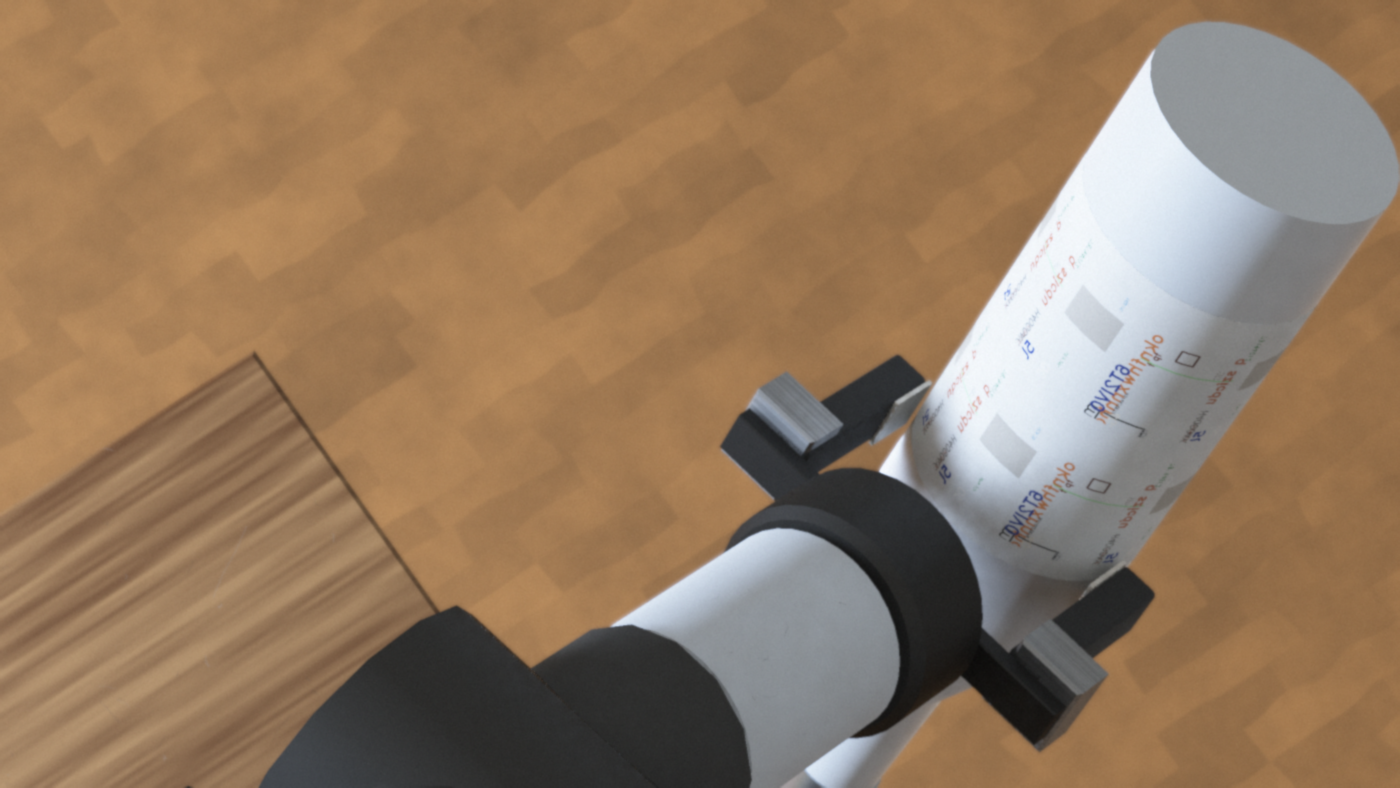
Compute the depth of the bottle at (1136, 327) in camera coordinates. In cm, please. No need to be exact. Don't use digits.
one hundred twenty-three centimetres
How far does the bottle at (1136, 327) sit from the surface at (897, 777)? In cm, please. No need to be exact. Don't use digits.
one hundred twenty-nine centimetres
From where this photo was taken, how far away is the surface at (830, 539)? In cm, please. No need to be exact. Don't use digits.
one hundred twenty-two centimetres
The surface at (1106, 196) is how far from the camera? In cm, please. No need to be exact. Don't use digits.
one hundred twenty-two centimetres
Camera distance of the surface at (897, 777)? In cm, please. No need to be exact. Don't use digits.
two hundred fifty centimetres
Compute the depth of the surface at (1061, 524) in camera coordinates. In cm, please. No need to be exact. Don't use digits.
one hundred twenty-seven centimetres
